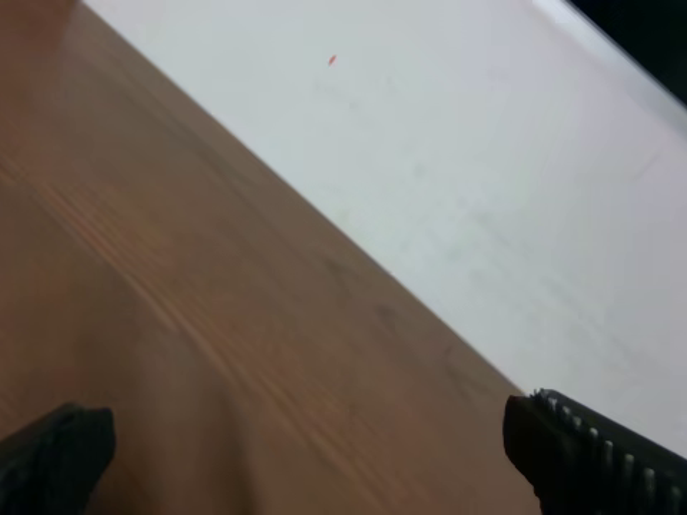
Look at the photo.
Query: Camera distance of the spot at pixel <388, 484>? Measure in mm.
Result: About 388 mm.
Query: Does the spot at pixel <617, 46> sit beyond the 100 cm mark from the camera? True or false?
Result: False.
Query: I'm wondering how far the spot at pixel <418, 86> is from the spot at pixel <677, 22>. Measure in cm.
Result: About 26.7 cm.
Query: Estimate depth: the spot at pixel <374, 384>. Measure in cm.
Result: About 47.0 cm.
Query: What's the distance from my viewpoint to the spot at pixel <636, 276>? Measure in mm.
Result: About 595 mm.
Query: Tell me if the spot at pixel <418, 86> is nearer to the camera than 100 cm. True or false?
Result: True.
